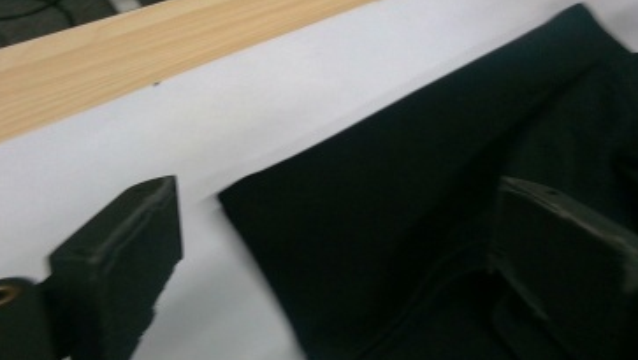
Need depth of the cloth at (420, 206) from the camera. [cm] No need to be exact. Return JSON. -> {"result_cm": 23}
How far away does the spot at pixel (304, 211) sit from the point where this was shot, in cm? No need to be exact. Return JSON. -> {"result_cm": 21}
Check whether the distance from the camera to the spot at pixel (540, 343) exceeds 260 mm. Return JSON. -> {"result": false}
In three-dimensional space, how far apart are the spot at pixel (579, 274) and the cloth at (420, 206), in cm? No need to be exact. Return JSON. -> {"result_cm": 16}
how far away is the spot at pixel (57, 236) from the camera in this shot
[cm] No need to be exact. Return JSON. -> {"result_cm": 18}
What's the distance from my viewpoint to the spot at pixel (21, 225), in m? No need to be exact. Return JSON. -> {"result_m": 0.18}
